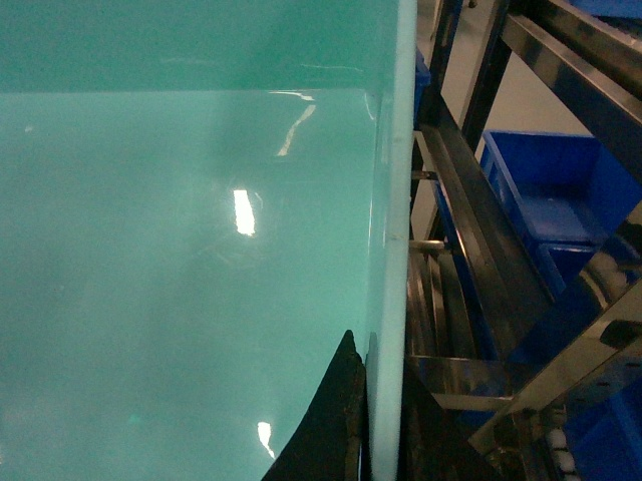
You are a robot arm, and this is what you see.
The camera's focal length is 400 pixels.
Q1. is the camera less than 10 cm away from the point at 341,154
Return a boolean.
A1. False

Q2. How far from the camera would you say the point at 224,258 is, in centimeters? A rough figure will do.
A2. Around 18 cm.

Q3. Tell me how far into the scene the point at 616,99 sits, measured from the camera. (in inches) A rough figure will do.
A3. Roughly 17 in.

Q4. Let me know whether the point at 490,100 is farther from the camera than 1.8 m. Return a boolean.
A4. False

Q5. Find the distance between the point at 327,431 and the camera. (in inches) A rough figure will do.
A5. Roughly 3 in.

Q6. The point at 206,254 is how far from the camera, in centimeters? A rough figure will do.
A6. Around 18 cm.

